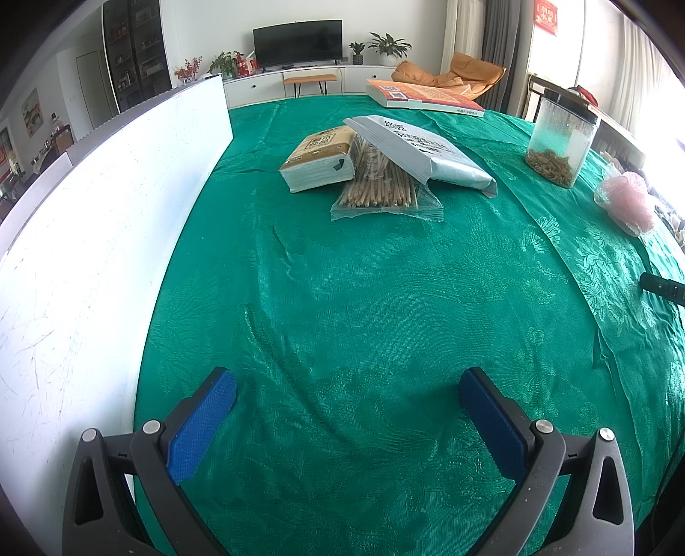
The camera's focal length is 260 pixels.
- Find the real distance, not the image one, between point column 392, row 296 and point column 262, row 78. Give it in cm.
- 282.4cm
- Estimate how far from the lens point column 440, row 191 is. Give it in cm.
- 20.2cm
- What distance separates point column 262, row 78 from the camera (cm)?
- 183.7cm
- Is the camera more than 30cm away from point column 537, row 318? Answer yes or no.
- no
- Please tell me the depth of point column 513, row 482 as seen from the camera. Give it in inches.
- 3.1in
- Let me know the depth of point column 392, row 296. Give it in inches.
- 5.5in
